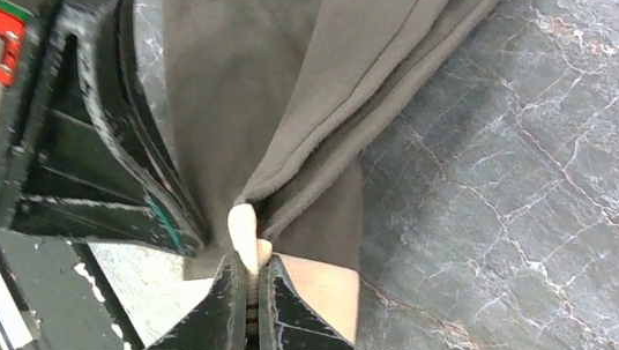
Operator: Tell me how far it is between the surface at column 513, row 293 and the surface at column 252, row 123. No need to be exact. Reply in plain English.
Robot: The segment joining the surface at column 513, row 293 and the surface at column 252, row 123 has a length of 0.13 m.
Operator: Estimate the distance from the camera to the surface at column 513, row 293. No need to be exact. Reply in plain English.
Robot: The z-distance from the camera to the surface at column 513, row 293 is 0.20 m.
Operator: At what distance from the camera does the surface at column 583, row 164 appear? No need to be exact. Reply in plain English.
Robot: In this image, the depth of the surface at column 583, row 164 is roughly 0.20 m.
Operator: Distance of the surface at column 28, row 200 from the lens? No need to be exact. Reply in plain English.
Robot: The range from the camera to the surface at column 28, row 200 is 0.17 m.
